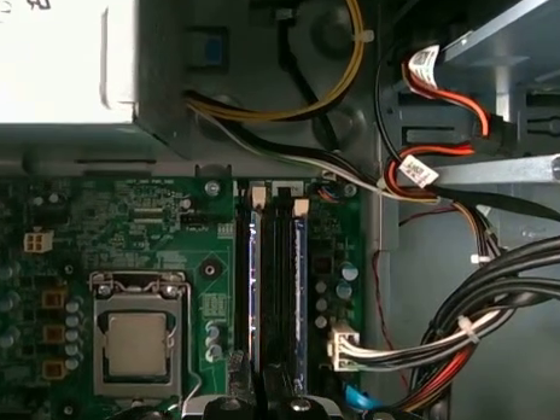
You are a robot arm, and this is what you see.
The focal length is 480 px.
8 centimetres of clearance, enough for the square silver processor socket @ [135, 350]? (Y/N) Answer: Y
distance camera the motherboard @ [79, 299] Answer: 25.2 centimetres
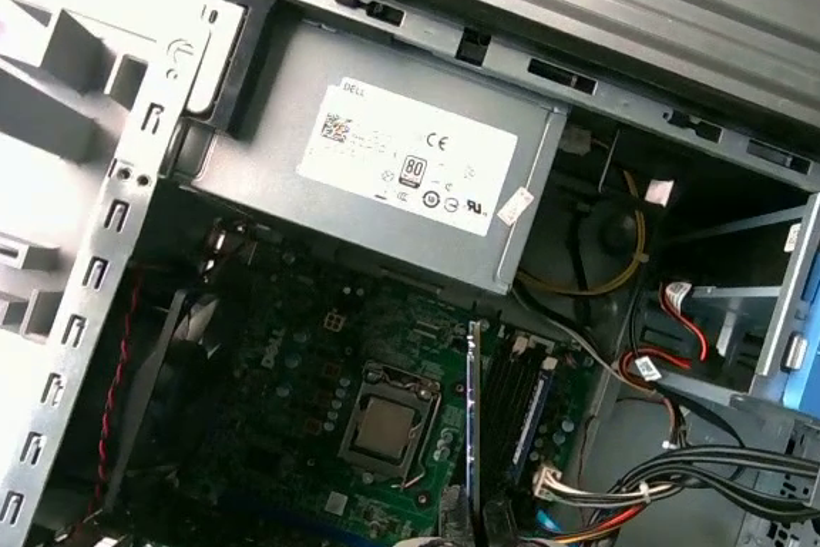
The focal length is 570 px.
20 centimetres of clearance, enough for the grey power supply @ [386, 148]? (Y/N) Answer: Y
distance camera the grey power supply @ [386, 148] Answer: 22.3 centimetres
